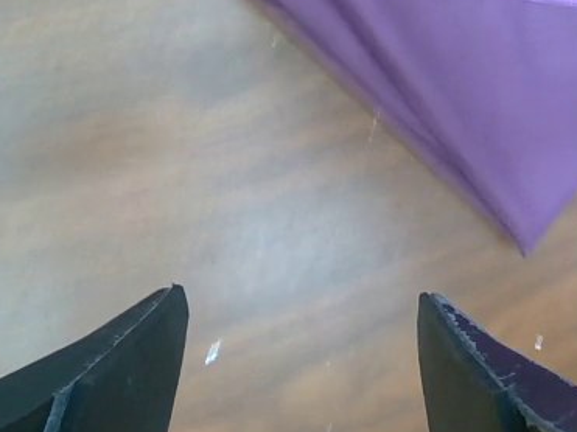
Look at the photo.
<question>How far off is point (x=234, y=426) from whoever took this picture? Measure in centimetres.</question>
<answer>Around 34.0 centimetres</answer>
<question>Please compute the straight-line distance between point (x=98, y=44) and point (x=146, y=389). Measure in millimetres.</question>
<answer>Around 210 millimetres</answer>
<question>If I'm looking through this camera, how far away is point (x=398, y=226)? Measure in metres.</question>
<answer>Around 0.345 metres</answer>
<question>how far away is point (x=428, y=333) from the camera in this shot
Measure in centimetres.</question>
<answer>Around 13.2 centimetres</answer>
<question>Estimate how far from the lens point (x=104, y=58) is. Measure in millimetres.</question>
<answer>Around 287 millimetres</answer>
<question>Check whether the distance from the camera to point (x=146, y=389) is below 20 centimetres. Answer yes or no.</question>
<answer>Yes</answer>
